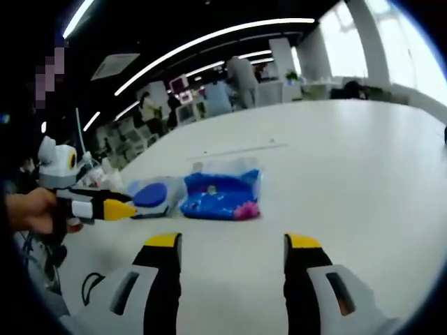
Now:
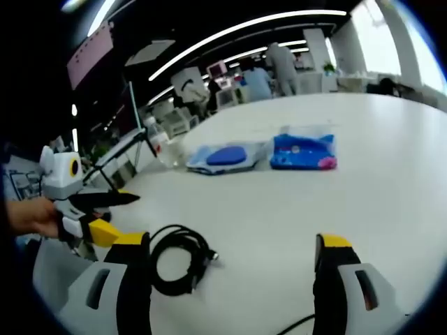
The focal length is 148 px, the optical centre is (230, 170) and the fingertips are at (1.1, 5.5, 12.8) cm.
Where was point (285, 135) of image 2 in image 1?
[198, 174]
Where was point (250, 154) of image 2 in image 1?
[169, 194]
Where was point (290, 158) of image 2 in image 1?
[203, 204]
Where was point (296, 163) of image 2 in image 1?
[209, 211]
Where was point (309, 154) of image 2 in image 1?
[225, 198]
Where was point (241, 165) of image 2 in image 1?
[155, 210]
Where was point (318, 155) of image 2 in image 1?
[238, 198]
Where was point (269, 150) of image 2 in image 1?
[184, 191]
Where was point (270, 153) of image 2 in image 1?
[184, 196]
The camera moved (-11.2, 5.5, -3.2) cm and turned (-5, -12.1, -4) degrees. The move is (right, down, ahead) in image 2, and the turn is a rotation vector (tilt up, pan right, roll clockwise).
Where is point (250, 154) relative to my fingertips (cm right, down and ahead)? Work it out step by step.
Match in image 1: (169, 194)
Lens distortion: too large to triangulate
Depth by eye ≈ 33.6 cm
Right of the camera = (x - centre x) · depth / focal length = (250 - 230) · 33.6 / 148 = 4.5 cm
Down from the camera = (y - centre y) · depth / focal length = (154 - 170) · 33.6 / 148 = -3.6 cm
From the fingertips = (right, down, depth) - fingertips = (4.5, -3.6, 33.6) - (1.1, 5.5, 12.8) = (3.4, -9.1, 20.8) cm
Between the fingers? no
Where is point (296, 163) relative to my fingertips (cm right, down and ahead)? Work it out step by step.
Match in image 1: (209, 211)
Lens distortion: too large to triangulate
Depth by eye ≈ 25.5 cm
Right of the camera ≈ 12.3 cm
Down from the camera ≈ -1.2 cm
From the fingertips = (right, down, depth) - fingertips = (12.3, -1.2, 25.5) - (1.1, 5.5, 12.8) = (11.2, -6.7, 12.7) cm
Between the fingers? no
